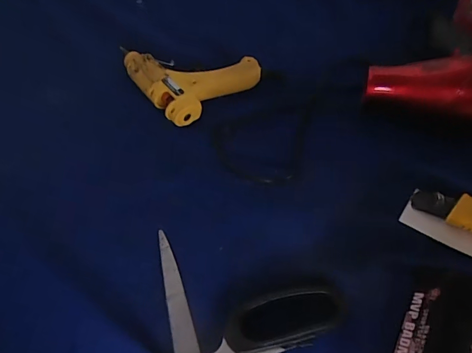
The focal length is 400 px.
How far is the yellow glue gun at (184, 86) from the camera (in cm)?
40.6
